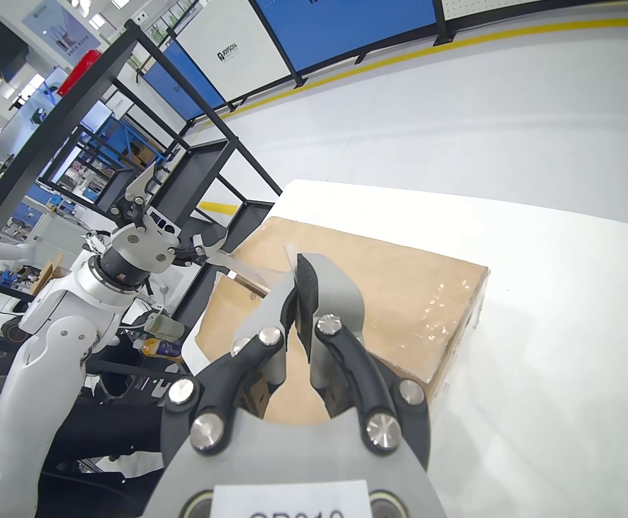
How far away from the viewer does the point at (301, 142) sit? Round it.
77in from the camera.

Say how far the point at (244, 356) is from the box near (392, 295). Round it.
It comes to 7in.

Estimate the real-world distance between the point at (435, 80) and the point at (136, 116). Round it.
Roughly 122in in a straight line.

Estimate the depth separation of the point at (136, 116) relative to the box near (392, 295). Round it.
Looks like 96in.

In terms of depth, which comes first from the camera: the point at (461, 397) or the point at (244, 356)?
The point at (244, 356) is the nearer one.

